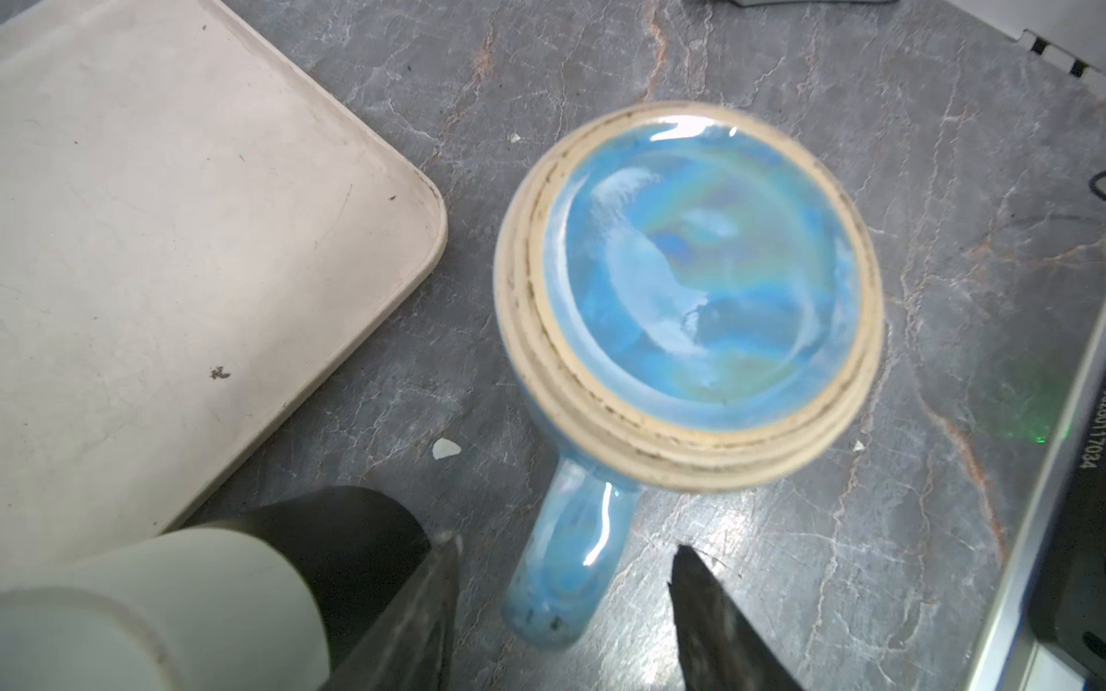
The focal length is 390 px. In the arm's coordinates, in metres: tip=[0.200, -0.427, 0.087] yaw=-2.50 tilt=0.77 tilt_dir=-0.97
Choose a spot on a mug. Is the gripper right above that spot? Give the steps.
Mug: at (643, 318)
Going straight down, the gripper lands at: (553, 524)
Gap right in the picture: about 0.014 m
Gap up in the picture: about 0.047 m
Picture right, in the arm's axes = (cos(yaw), sin(yaw)) = (cos(-2.50), sin(-2.50)) = (-0.801, -0.598)
Picture up, in the arm's axes = (-sin(yaw), cos(yaw)) = (0.598, -0.801)
Move = gap right * picture right + gap up * picture up = 0.014 * (-0.801, -0.598) + 0.047 * (0.598, -0.801) = (0.017, -0.046) m
Goal = tip + move = (0.200, -0.427) + (0.017, -0.046) = (0.217, -0.473) m
Length of the move = sqrt(0.017^2 + (-0.046)^2) = 0.049 m
Lined up (within 0.02 m)? 0.049 >= 0.02, so no
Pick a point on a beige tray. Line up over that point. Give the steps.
Beige tray: at (220, 228)
Going straight down, the gripper lands at: (553, 524)
Gap right in the picture: about -0.170 m
Gap up in the picture: about 0.131 m
Picture right, in the arm's axes = (cos(yaw), sin(yaw)) = (cos(-2.50), sin(-2.50)) = (-0.801, -0.598)
Picture up, in the arm's axes = (-sin(yaw), cos(yaw)) = (0.598, -0.801)
Move = gap right * picture right + gap up * picture up = -0.170 * (-0.801, -0.598) + 0.131 * (0.598, -0.801) = (0.215, -0.003) m
Goal = tip + move = (0.200, -0.427) + (0.215, -0.003) = (0.415, -0.430) m
Length of the move = sqrt(0.215^2 + (-0.003)^2) = 0.215 m
Already lined up (within 0.02 m)? 0.215 >= 0.02, so no
